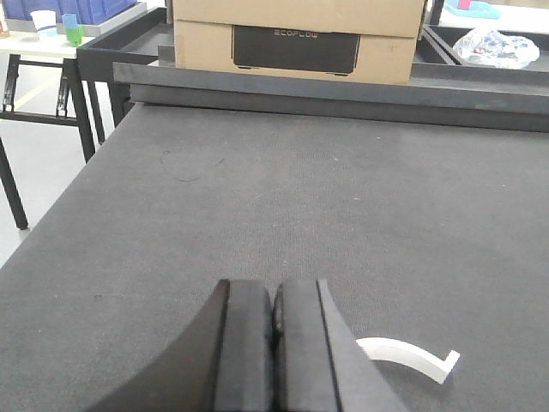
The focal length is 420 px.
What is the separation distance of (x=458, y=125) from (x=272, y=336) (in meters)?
0.898

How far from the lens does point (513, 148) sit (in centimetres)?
81.1

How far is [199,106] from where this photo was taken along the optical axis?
889mm

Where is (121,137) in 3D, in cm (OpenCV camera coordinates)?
(-26.2, -9.1, 77.6)

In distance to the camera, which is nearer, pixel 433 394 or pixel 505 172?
pixel 433 394

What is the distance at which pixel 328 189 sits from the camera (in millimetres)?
656

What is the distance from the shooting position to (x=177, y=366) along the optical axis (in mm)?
78

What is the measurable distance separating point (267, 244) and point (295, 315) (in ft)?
1.473

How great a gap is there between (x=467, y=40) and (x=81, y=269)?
5.394ft

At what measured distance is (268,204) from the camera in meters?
0.614

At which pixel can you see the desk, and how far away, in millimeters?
[300, 190], 649 millimeters

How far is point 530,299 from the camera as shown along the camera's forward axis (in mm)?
488

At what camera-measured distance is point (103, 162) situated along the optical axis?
0.699 metres

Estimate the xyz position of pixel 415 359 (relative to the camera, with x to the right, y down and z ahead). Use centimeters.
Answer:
(13.8, 15.7, 39.2)

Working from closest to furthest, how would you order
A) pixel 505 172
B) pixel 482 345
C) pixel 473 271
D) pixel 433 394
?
pixel 433 394
pixel 482 345
pixel 473 271
pixel 505 172

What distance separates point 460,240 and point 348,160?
0.233 m

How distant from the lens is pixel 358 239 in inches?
21.97

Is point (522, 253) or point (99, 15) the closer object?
point (522, 253)
